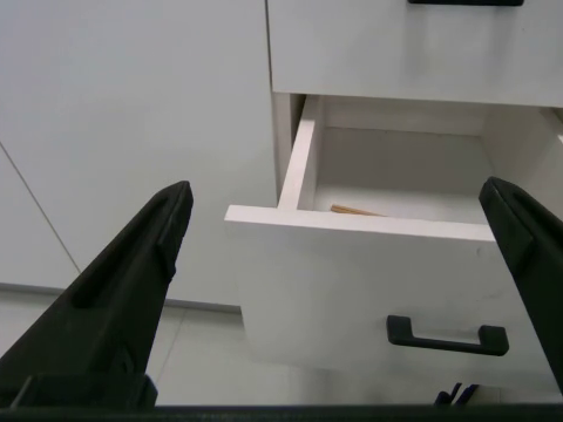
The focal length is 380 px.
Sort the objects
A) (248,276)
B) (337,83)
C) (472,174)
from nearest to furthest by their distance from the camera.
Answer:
(248,276)
(337,83)
(472,174)

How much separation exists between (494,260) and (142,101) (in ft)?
1.30

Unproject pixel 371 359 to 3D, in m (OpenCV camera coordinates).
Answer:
(0.085, 0.141, 0.356)

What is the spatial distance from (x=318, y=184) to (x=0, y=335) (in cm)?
66.3

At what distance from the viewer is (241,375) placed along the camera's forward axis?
2.275 ft

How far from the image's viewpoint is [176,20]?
1.282 feet

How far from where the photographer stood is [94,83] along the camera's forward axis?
449 millimetres

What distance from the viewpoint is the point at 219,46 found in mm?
400

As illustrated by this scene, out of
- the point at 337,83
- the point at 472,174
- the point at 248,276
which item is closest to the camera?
the point at 248,276

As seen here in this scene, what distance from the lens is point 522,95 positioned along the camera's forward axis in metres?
0.38

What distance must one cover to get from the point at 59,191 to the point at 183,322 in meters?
0.34

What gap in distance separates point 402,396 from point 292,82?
56.3 centimetres

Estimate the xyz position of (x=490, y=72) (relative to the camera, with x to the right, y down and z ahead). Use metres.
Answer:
(0.211, -0.140, 0.375)

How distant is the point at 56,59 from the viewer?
1.439ft

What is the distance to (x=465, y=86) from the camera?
0.39m

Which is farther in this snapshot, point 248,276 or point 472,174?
point 472,174

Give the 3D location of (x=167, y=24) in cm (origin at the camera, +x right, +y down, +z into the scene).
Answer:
(-11.3, -18.6, 39.5)

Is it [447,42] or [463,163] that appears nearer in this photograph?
[447,42]

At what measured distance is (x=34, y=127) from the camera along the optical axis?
499mm

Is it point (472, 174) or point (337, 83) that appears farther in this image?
point (472, 174)

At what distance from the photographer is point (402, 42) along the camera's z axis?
37.0cm

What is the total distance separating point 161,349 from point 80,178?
365mm

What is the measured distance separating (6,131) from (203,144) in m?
0.25
